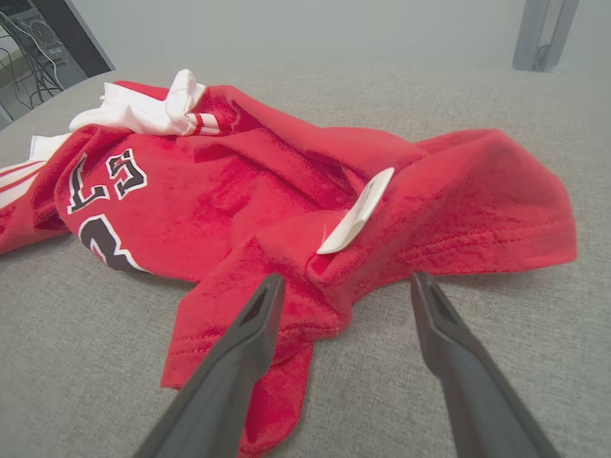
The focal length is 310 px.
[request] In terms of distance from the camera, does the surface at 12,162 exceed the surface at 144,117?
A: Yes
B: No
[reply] A
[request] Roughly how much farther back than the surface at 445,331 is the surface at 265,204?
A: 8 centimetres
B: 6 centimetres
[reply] A
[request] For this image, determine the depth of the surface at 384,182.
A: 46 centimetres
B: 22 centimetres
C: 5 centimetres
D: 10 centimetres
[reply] D
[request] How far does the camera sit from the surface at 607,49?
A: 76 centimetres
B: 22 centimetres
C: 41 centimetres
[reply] C
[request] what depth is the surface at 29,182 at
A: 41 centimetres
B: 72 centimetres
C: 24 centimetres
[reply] C
